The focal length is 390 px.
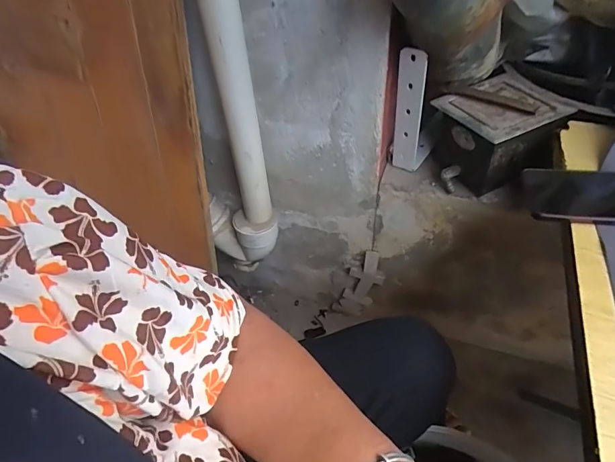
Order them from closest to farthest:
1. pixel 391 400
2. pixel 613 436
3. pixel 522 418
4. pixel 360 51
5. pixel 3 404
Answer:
pixel 3 404 → pixel 613 436 → pixel 391 400 → pixel 360 51 → pixel 522 418

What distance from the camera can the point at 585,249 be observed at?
39.5 cm

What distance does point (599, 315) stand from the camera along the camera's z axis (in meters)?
0.345

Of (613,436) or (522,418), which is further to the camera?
(522,418)

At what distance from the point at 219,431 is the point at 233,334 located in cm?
6.3

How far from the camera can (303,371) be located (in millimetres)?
269

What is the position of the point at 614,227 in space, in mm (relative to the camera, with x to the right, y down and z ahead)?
(323, -3, 412)

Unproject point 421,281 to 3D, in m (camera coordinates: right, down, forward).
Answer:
(0.223, 0.098, 0.766)

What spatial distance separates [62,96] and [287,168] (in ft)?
1.226

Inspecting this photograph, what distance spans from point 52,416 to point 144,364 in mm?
53

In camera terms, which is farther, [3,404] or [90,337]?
[90,337]

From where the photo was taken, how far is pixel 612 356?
1.056 feet

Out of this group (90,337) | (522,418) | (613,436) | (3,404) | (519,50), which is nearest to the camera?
(3,404)

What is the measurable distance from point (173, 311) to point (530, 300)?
2.235 ft

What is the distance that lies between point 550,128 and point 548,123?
0.052 feet

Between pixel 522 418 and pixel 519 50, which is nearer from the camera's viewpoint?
pixel 519 50

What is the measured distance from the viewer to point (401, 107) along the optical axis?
559 millimetres

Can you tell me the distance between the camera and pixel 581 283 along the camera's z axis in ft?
1.206

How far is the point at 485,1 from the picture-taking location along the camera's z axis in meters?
0.386

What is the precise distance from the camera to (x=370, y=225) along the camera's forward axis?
0.691m

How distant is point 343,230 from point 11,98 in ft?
1.965

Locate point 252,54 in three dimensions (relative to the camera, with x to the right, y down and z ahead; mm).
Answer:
(-73, -235, 522)

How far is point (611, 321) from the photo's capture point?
340 millimetres
